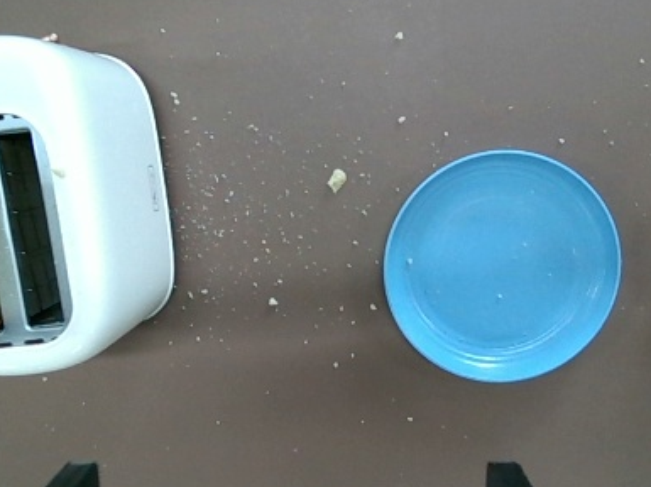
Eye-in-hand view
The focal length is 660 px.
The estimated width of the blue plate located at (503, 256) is 19.7cm.
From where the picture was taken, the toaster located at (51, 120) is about 40.7cm away.
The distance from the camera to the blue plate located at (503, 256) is 56.2cm.
